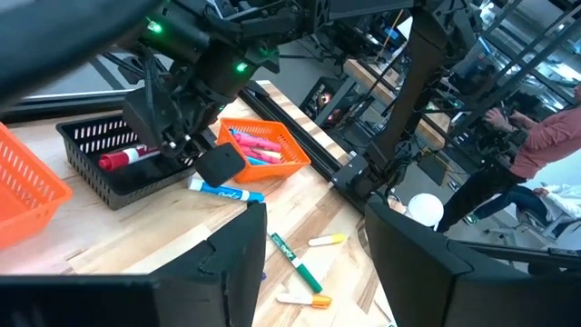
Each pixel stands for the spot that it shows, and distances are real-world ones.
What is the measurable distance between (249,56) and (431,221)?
0.412 meters

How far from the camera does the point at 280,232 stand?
18.34 inches

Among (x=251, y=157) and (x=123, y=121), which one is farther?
(x=251, y=157)

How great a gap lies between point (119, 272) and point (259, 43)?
27.0cm

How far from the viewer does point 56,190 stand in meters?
0.269

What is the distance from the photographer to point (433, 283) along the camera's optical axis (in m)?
0.066

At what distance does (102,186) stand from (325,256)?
334 millimetres

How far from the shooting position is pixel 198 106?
309mm

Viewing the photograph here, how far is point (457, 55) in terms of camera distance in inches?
14.67

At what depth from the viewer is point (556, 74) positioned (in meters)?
3.113

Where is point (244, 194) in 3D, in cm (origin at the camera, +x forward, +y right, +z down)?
(45.8, -7.4, 4.4)

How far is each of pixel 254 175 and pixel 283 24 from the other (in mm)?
272

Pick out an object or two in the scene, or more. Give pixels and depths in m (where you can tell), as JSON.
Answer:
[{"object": "blue marker", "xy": [227, 192], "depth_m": 0.442}, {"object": "black basket", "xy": [108, 176]}]

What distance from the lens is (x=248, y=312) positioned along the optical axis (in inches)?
3.10

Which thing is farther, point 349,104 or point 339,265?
point 349,104

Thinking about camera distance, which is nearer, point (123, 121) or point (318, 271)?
point (123, 121)

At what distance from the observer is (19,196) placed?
288 millimetres

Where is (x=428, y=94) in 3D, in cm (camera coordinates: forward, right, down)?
(44.5, 20.7, -10.8)
